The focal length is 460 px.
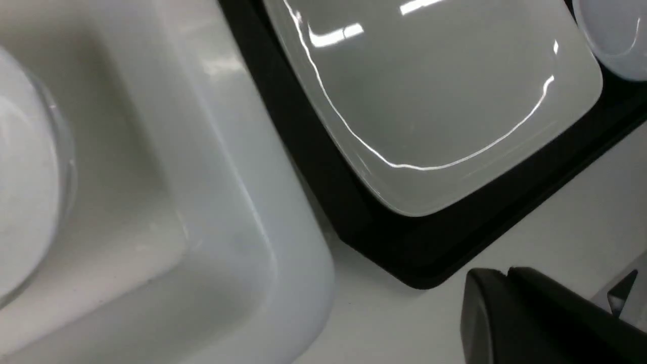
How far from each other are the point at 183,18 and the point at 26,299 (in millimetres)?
191

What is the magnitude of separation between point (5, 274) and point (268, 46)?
0.652 feet

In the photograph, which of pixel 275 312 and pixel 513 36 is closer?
pixel 275 312

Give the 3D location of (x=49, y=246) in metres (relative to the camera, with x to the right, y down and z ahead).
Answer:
(-0.119, 0.025, 0.198)

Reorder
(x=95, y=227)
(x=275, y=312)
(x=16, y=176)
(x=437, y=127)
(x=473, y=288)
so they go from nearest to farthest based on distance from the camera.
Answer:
(x=473, y=288) < (x=275, y=312) < (x=16, y=176) < (x=95, y=227) < (x=437, y=127)

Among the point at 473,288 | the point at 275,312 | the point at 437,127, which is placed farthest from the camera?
the point at 437,127

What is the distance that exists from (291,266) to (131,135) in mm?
172

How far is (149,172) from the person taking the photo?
0.910 feet

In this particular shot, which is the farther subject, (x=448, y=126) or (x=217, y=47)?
(x=448, y=126)

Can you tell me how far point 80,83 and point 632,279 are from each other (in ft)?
1.486

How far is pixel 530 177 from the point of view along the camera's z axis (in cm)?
37.1

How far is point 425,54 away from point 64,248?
0.918 ft

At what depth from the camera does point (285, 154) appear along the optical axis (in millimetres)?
159

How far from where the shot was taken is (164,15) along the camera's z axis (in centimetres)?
14.8

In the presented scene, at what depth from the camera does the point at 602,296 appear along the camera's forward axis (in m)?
0.385

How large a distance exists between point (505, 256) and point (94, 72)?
12.41 inches

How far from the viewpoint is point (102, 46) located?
277 mm

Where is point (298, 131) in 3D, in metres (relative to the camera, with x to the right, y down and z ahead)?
(-0.018, -0.038, 0.307)

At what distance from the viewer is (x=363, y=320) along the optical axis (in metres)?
0.314

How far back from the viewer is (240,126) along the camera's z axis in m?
0.153

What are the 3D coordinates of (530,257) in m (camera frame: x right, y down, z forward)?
(0.164, 0.056, 0.365)

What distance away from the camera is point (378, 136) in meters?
0.332

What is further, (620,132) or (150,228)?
(620,132)
